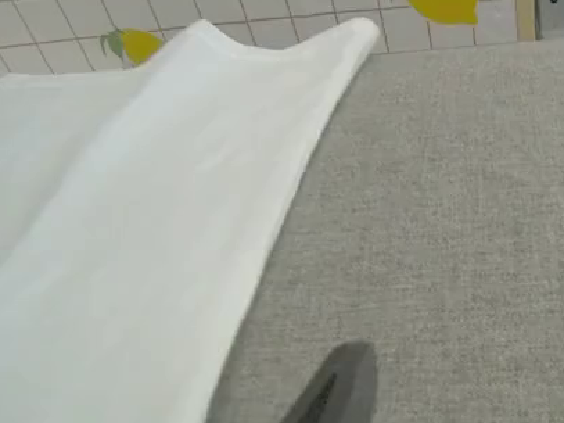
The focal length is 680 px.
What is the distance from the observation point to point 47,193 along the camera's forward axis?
0.243 metres

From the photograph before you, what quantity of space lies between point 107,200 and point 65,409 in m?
0.083

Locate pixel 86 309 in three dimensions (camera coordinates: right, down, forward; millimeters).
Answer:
(-46, 25, 185)

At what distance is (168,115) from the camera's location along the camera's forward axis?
27.4 cm

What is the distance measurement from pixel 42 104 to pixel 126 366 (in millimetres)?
177

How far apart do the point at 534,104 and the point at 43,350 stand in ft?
0.519

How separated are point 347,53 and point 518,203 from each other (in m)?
0.134

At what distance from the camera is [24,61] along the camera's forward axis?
926mm

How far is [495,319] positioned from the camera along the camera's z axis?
0.469 ft

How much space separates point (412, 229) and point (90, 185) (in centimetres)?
10.9

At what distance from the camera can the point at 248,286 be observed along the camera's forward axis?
17.5cm

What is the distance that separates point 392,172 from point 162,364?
0.085 metres

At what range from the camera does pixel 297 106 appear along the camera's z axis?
256 millimetres

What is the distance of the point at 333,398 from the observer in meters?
0.094

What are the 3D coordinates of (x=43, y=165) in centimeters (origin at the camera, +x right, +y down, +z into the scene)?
(-7.6, -1.4, 26.1)

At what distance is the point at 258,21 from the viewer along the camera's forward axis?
0.825 m

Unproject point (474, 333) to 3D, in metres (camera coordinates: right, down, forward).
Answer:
(0.041, 0.026, 0.141)

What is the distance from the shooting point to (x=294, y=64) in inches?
11.53
